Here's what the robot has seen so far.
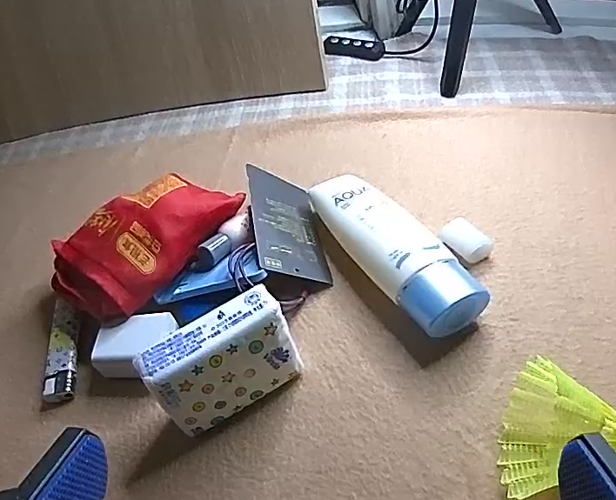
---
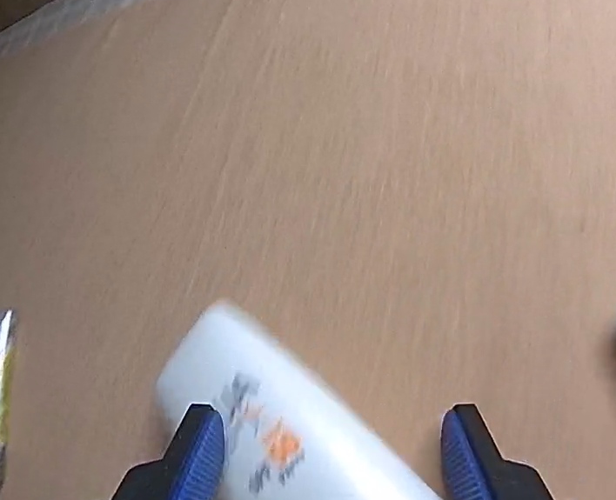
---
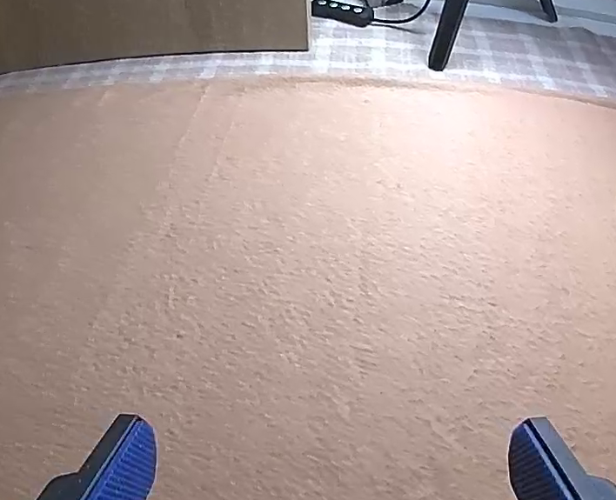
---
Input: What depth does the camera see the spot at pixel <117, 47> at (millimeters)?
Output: Approx. 470 mm
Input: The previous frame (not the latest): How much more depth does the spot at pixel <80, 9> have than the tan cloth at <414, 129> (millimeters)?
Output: Approx. 176 mm
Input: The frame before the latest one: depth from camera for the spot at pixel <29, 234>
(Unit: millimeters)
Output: Approx. 251 mm
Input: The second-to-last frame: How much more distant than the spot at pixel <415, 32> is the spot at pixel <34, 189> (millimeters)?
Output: Approx. 95 mm
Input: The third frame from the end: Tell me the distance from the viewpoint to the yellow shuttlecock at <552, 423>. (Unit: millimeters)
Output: Approx. 217 mm
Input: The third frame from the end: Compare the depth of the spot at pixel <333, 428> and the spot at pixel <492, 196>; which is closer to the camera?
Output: The spot at pixel <333, 428>
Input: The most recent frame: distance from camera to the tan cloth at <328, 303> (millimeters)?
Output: Approx. 276 mm
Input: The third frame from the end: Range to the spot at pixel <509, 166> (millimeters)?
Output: Approx. 378 mm
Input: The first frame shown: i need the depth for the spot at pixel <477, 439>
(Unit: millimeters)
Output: Approx. 244 mm
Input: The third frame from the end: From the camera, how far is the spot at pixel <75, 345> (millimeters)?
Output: Approx. 325 mm
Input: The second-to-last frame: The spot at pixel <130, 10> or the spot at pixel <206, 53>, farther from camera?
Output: The spot at pixel <130, 10>
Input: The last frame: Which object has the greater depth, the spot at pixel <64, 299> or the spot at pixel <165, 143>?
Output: The spot at pixel <165, 143>
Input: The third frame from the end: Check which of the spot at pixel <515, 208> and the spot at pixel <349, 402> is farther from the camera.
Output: The spot at pixel <515, 208>
